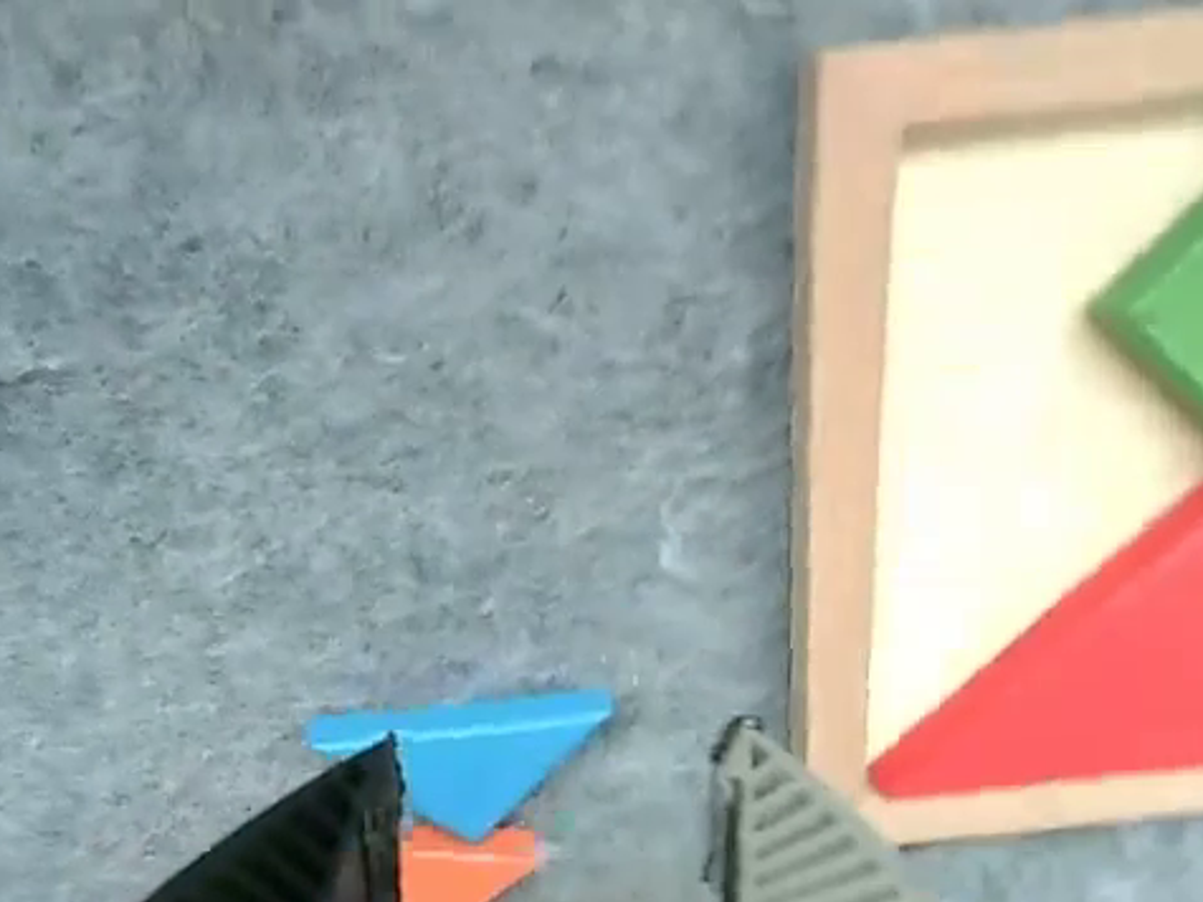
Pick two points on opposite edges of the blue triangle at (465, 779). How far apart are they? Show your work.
Actual span ≈ 2.3 cm
Edge pixels: (459, 702), (471, 839)
Span in the image = √((471 − 459)² + (839 − 702)²) = 138 px
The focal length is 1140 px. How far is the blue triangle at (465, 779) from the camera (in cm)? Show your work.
Depth = focal length × actual span / span in the image = 1140 × 2.3 / 138 = 19.0 cm
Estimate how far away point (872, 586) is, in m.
0.166
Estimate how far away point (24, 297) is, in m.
0.155
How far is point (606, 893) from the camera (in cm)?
20.2
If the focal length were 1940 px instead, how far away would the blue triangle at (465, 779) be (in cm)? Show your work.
Depth = focal length × actual span / span in the image = 1940 × 2.3 / 138 = 32.3 cm
